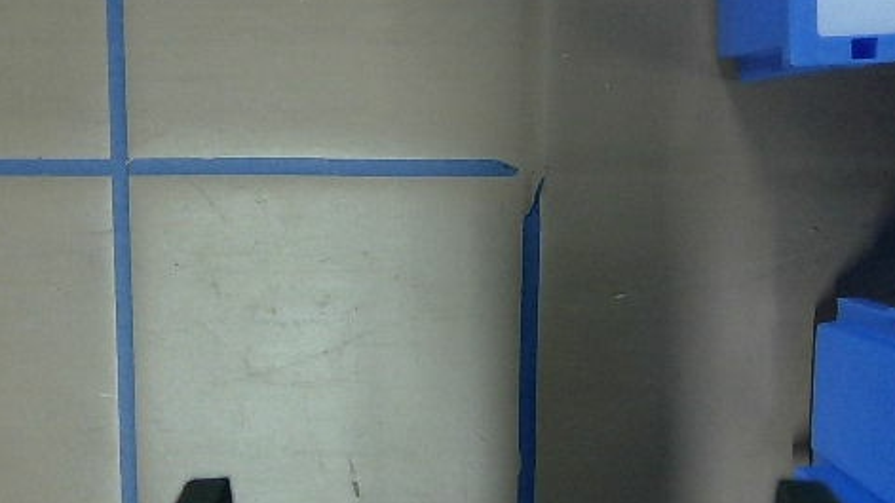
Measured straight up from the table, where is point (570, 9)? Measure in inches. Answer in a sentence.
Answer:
Point (570, 9) is 0.0 inches above the table.
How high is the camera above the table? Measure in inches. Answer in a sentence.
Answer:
The camera is 19.9 inches above the table.
